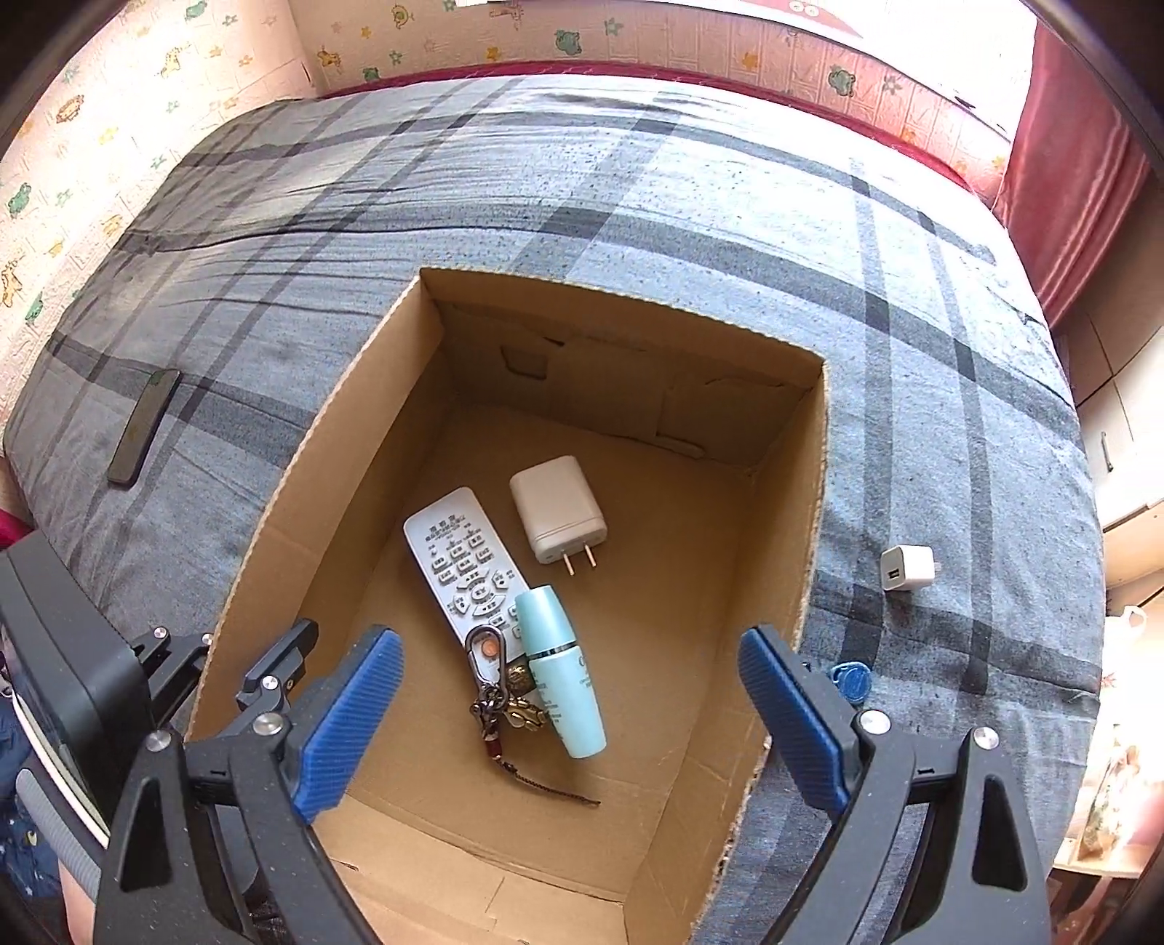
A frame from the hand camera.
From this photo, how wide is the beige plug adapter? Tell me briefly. The beige plug adapter is approximately 0.041 m in width.
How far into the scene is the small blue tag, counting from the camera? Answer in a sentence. The image puts the small blue tag at a depth of 0.217 m.
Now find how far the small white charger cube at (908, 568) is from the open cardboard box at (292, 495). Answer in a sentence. The distance from the open cardboard box to the small white charger cube is 0.340 m.
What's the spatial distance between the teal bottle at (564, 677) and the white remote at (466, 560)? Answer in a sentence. Measured in 3D, the distance from the teal bottle to the white remote is 0.083 m.
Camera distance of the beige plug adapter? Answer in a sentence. The camera depth at the beige plug adapter is 0.243 m.
